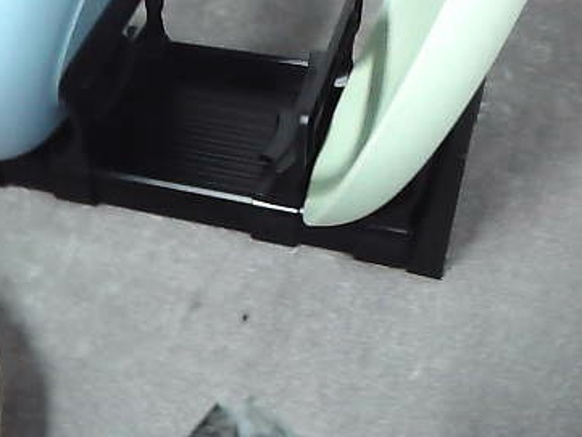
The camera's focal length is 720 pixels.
Distance of the spot at pixel 24,71 from the lens?

~285 millimeters

Estimate how far from the lens the spot at pixel 345,400 is.

~304 millimeters

Need to know if the spot at pixel 390,5 is further from the camera than the spot at pixel 81,23.

yep

Work out whether the rack seen at 194,137 or the spot at pixel 284,18 is the more distant one.

the spot at pixel 284,18

what depth is the spot at pixel 0,152 at

~329 millimeters

